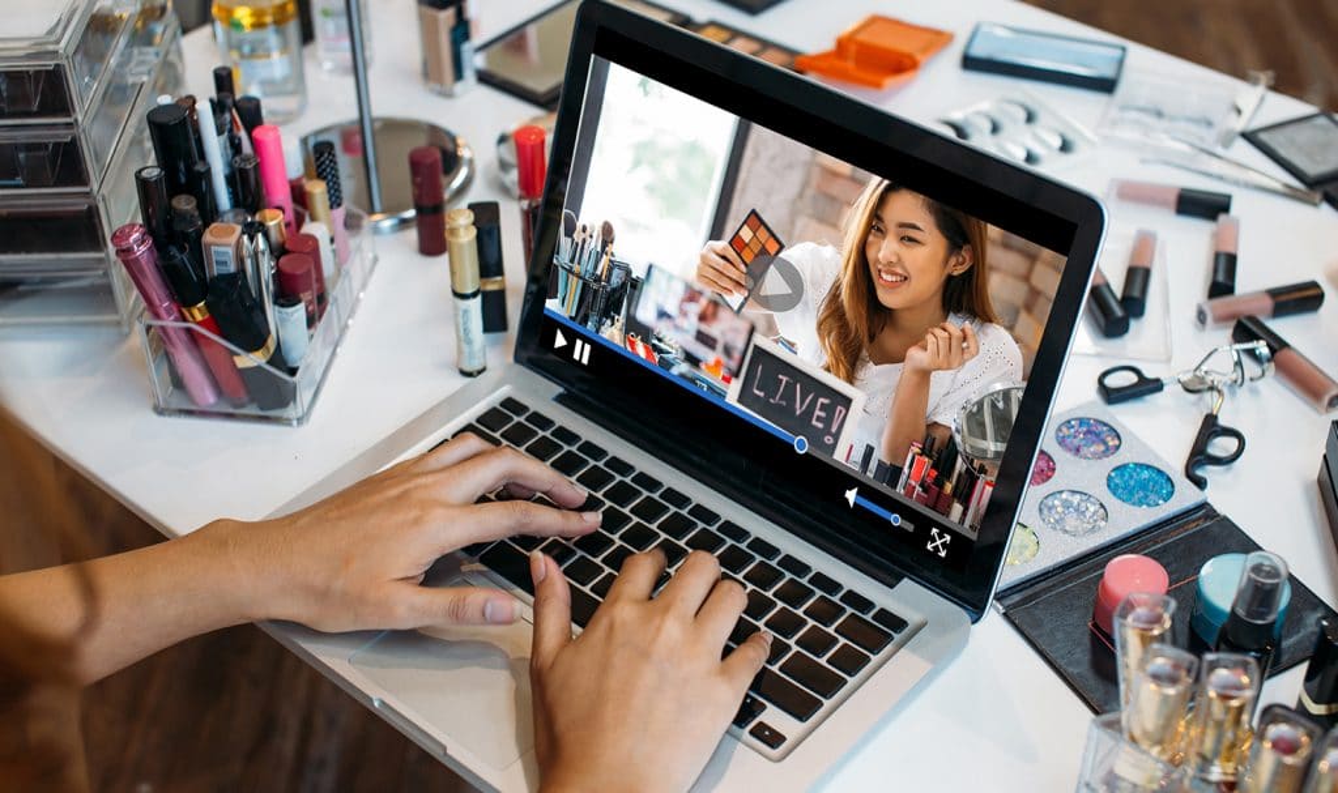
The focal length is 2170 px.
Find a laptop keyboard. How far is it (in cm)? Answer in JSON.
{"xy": [684, 525], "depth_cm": 112.1}
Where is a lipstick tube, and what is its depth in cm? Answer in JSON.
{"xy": [163, 310], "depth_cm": 116.7}
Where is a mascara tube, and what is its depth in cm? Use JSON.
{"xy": [465, 291], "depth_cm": 120.6}
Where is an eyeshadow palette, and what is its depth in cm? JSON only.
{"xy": [1091, 493], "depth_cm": 115.5}
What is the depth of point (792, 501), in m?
1.122
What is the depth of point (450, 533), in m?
1.078
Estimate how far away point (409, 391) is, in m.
1.223
